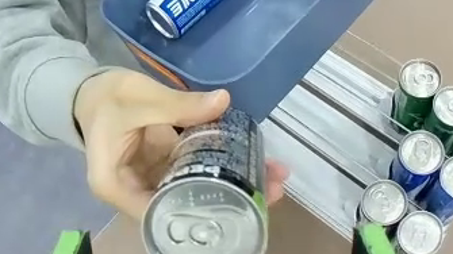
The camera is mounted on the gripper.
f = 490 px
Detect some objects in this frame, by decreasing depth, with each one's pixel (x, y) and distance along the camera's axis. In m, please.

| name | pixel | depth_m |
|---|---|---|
| silver metal rack | [336, 134] | 0.674 |
| green soda can | [419, 80] | 0.544 |
| blue drink can | [419, 156] | 0.501 |

